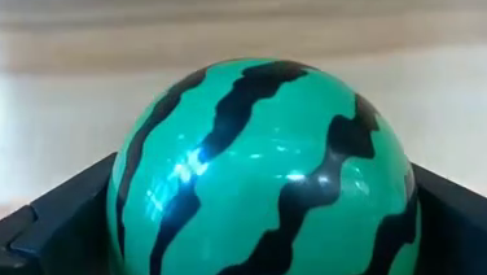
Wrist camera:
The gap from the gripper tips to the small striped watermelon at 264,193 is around 1.9 in.
